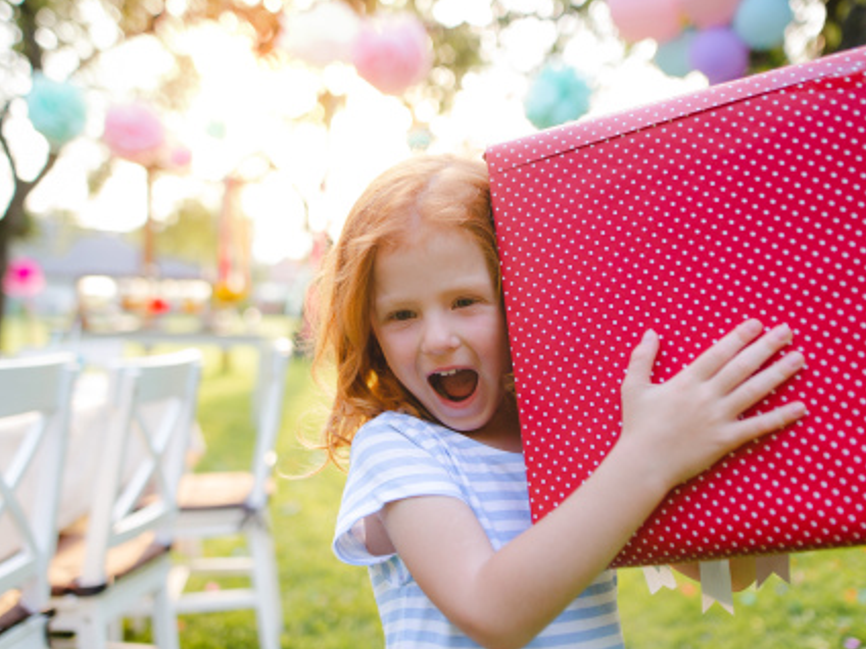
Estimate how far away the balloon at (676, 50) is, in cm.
457.4
